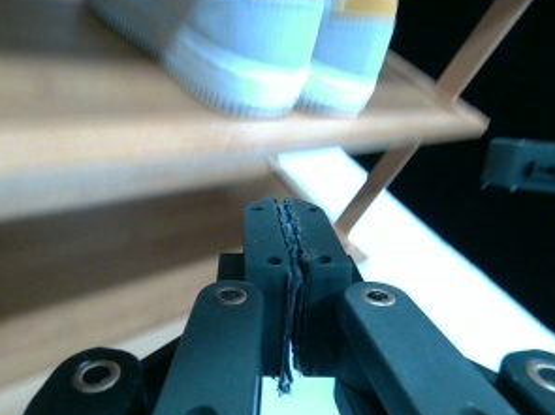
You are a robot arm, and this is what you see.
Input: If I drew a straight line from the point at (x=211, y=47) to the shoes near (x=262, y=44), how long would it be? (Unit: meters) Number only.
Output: 0.022
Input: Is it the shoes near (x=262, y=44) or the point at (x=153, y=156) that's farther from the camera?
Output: shoes near (x=262, y=44)
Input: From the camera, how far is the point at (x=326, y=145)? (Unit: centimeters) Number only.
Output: 21.5
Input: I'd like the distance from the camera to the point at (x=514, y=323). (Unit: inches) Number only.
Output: 19.6
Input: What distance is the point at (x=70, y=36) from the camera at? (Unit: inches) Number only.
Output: 7.2
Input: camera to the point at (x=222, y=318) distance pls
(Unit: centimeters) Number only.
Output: 6.6
